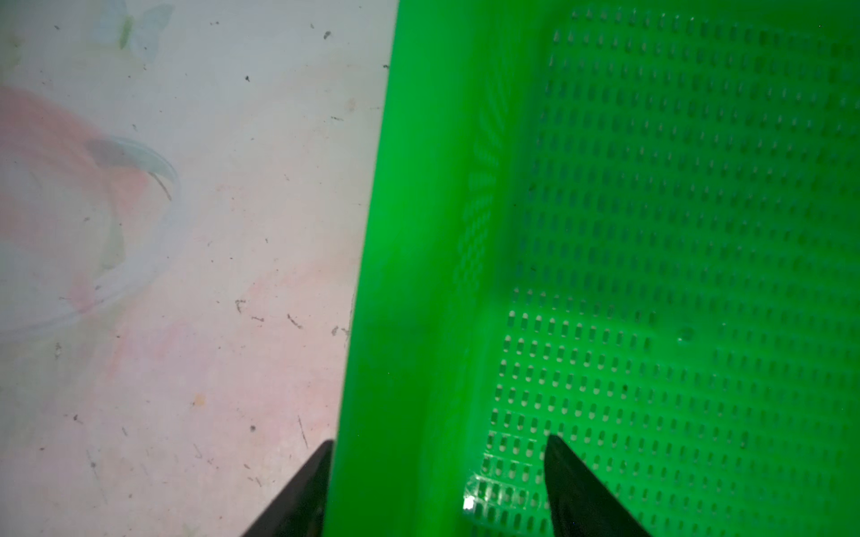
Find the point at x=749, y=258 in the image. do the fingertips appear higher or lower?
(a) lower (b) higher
(a)

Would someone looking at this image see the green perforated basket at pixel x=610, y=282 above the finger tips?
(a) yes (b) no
(a)

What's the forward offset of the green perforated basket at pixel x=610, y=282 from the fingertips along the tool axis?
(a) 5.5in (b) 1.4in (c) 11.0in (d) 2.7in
(d)

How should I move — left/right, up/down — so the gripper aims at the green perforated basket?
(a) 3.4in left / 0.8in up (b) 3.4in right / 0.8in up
(b)

